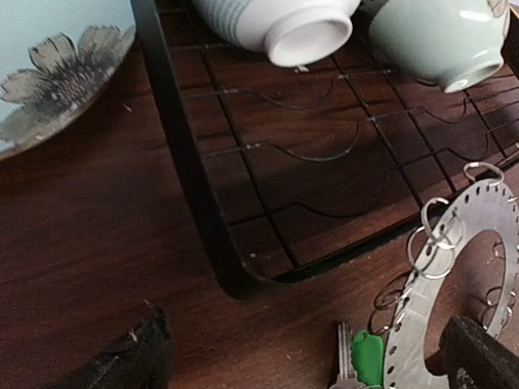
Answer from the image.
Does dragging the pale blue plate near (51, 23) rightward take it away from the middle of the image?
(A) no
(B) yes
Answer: A
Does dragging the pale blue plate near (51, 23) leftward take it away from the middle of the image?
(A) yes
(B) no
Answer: A
